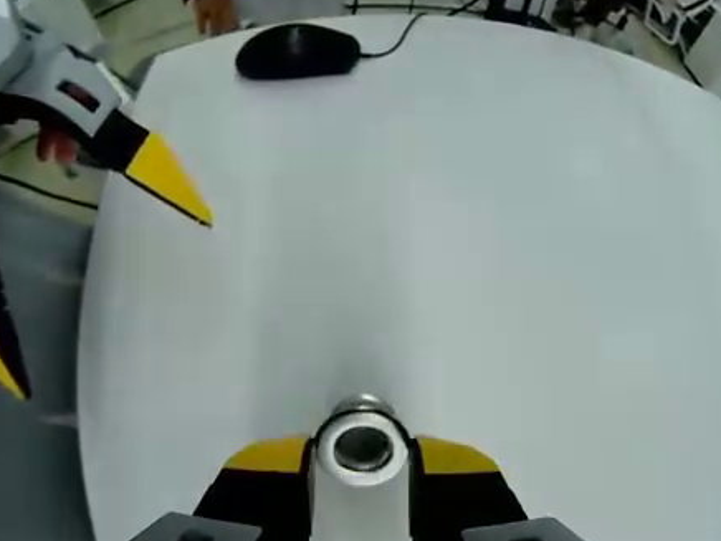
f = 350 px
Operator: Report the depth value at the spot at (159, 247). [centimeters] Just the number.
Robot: 22.1
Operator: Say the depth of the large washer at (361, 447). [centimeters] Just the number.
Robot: 13.0
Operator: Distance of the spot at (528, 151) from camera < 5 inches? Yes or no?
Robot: no
